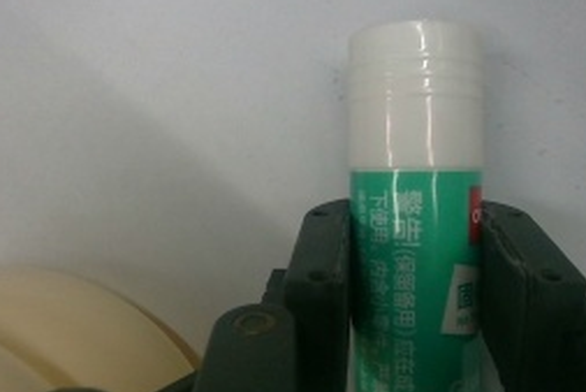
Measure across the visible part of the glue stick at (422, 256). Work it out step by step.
Actual size ≈ 1.8 cm
Opposite edges: (355, 256), (478, 256)
Size in the image = 478 - 355 = 123 px
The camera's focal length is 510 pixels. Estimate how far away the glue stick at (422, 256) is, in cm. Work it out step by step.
Distance = focal length * actual size / size in the image = 510 * 1.8 / 123 = 7.5 cm
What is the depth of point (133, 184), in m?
0.120
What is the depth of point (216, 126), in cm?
11.5
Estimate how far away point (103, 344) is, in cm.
9.9
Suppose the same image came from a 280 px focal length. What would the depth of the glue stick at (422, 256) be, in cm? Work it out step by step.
Distance = focal length * actual size / size in the image = 280 * 1.8 / 123 = 4.1 cm
